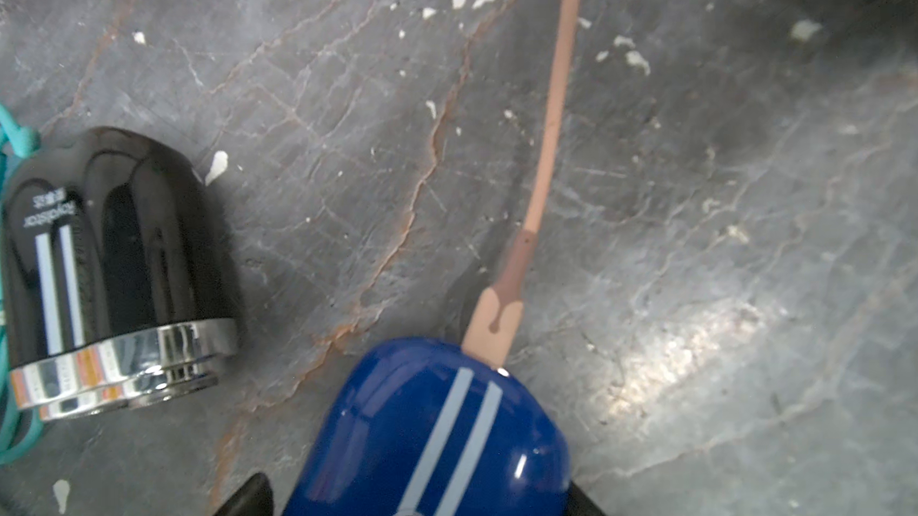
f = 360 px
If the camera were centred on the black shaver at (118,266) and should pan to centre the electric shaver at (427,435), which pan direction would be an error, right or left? Left.
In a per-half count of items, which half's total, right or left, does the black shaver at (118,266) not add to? Right.
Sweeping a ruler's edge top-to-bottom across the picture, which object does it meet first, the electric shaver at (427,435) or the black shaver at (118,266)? The black shaver.
